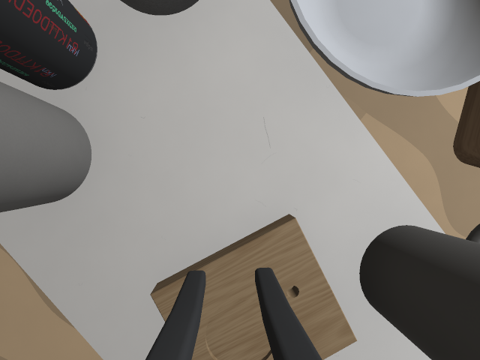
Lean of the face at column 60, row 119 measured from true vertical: 2°
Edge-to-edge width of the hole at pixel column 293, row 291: 8 millimetres
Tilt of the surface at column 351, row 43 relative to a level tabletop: 1°
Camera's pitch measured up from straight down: 4°
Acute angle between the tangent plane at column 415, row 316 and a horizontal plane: 90°
